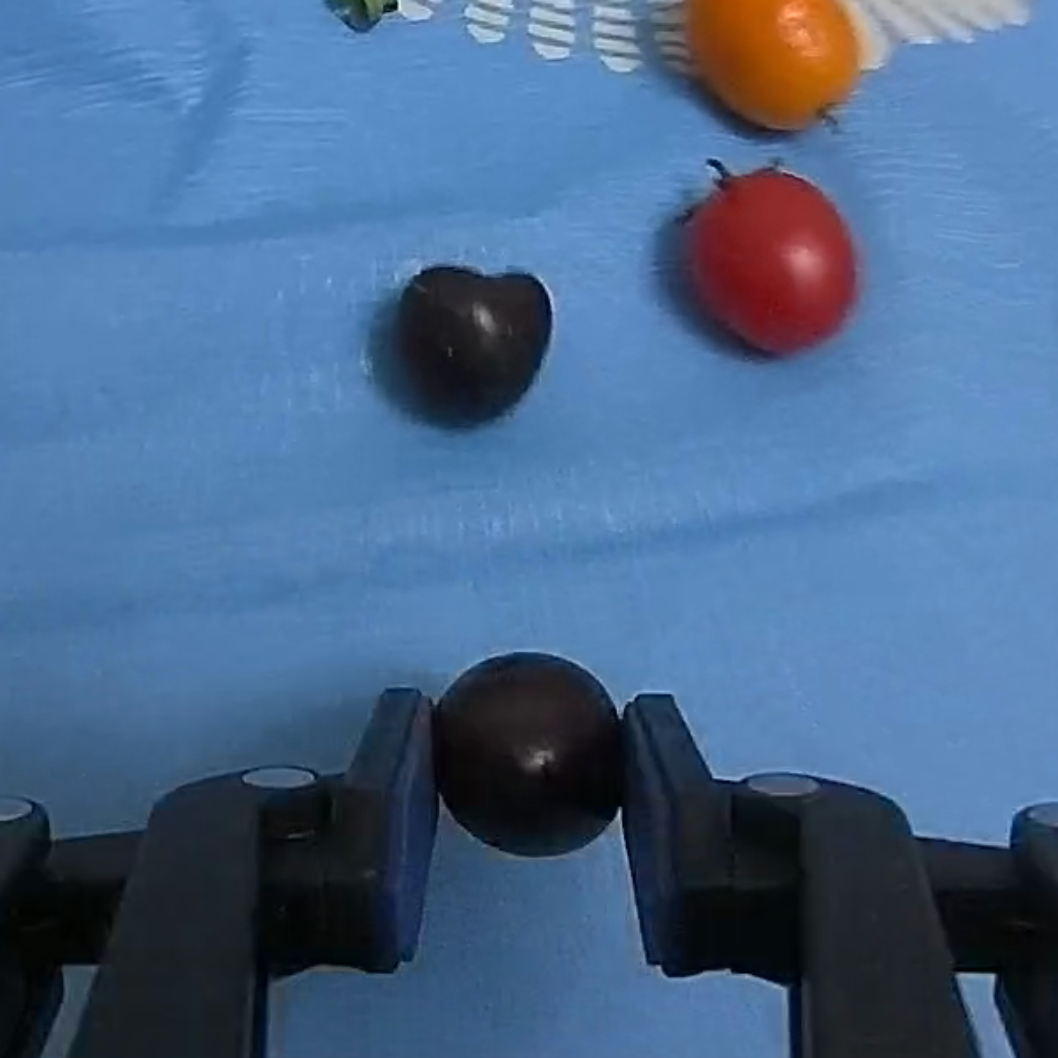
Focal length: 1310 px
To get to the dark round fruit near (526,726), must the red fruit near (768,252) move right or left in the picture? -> left
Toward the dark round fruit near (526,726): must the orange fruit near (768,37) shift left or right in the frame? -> left
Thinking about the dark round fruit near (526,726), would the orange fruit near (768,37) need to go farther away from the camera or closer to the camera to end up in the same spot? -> closer
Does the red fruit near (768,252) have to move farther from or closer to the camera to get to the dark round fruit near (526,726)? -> closer
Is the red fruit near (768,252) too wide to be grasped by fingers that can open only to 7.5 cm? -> No.
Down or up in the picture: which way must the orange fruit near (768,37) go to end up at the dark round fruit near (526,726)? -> down
